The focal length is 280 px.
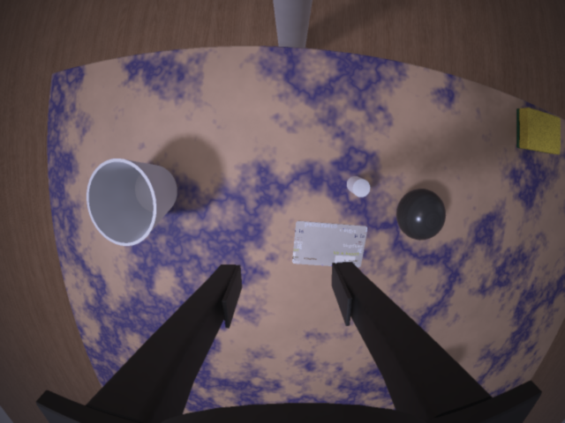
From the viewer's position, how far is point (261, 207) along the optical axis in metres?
0.316

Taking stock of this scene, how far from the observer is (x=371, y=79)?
278 millimetres

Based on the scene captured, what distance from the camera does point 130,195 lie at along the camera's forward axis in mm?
302

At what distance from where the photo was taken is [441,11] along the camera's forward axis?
0.808 m

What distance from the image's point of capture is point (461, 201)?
30.7 centimetres

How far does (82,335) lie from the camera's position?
1.251 feet

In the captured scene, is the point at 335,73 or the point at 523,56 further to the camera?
the point at 523,56

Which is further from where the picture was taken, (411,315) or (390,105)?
(411,315)

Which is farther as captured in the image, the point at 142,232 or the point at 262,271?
the point at 262,271

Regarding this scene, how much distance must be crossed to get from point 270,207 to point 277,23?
21.79 inches

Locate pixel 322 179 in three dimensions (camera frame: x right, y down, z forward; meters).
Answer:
(0.045, -0.036, 0.307)

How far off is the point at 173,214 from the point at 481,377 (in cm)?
64.0

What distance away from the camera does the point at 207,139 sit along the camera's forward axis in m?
0.299

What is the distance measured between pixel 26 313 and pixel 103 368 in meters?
1.726

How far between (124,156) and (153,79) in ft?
0.338

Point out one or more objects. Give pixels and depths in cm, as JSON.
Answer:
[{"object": "ball", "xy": [420, 214], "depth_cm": 25.7}, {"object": "cap", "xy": [358, 186], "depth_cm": 27.6}, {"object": "sponge", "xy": [538, 131], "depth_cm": 25.3}, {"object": "cup", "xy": [129, 199], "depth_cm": 30.0}, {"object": "card", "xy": [328, 243], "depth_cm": 32.3}]

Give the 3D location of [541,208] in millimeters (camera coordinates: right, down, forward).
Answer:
(416, -5, 304)

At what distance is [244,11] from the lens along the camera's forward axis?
33.48 inches
